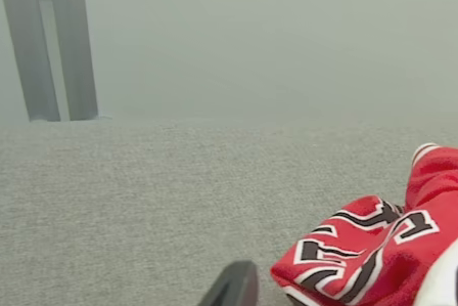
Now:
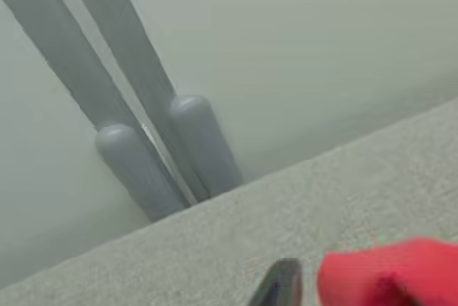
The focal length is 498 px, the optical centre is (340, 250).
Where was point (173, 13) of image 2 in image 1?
[96, 48]
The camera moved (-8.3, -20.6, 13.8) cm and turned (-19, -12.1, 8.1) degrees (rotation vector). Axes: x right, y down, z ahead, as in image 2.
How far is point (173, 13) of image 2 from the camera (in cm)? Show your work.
In image 1: (96, 48)
Lens distortion: small
Corrected for the turn = (96, 48) rotated by (19, 12.1, -8.1) degrees = (142, -114)
Shift in y = -114 - 13 = -127 px
Pixels from centre = -114 - 250 = -364 px
Depth = (focal length * move down - pixels from centre * move ahead) / shift = (498 * (-20.6) - (-364) * 13.8) / (-127) = (-10258.8 - (-5023.2)) / (-127) = -5235.6 / (-127) = 41.2 cm
